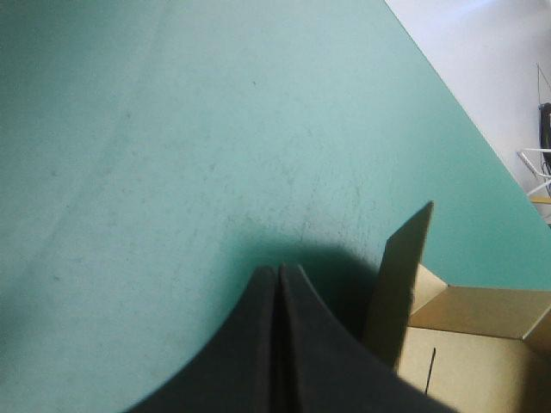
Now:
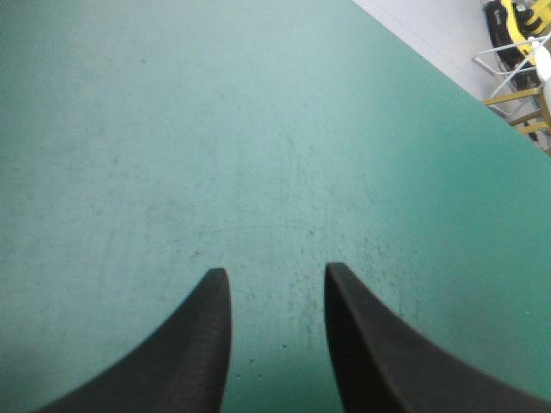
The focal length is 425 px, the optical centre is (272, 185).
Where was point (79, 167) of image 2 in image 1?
[182, 164]
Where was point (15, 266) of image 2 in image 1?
[111, 239]
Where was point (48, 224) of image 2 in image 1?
[146, 209]
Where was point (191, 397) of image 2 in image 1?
on the gripper
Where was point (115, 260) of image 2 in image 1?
[190, 258]
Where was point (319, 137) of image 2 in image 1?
[383, 194]
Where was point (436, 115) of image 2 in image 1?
[489, 203]
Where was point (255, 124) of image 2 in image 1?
[331, 166]
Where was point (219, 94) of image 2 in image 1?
[308, 130]
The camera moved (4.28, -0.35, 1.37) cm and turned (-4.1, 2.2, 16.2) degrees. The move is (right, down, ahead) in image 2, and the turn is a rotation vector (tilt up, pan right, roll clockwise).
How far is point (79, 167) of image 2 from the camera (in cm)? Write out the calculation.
Match in image 1: (182, 164)
Lens distortion: small
Corrected for the turn = (182, 164) rotated by (4.1, -2.2, -16.2) degrees = (158, 162)
Parallax in x = 158 - 79 = 79 px
Pixels from centre = 158 - 272 = -114 px
Depth = (focal length · move right - pixels from centre · move ahead) / parallax = (425 · 4.28 - (-114) · 1.37) / 79 = (1819 - (-156.18)) / 79 = 1975.18 / 79 = 25.0 cm
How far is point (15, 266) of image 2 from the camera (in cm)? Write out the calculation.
Match in image 1: (111, 239)
Lens distortion: small
Corrected for the turn = (111, 239) rotated by (4.1, -2.2, -16.2) degrees = (111, 254)
Parallax in x = 111 - 15 = 96 px
Pixels from centre = 111 - 272 = -161 px
Depth = (focal length · move right - pixels from centre · move ahead) / parallax = (425 · 4.28 - (-161) · 1.37) / 96 = (1819 - (-220.57)) / 96 = 2039.57 / 96 = 21.2 cm
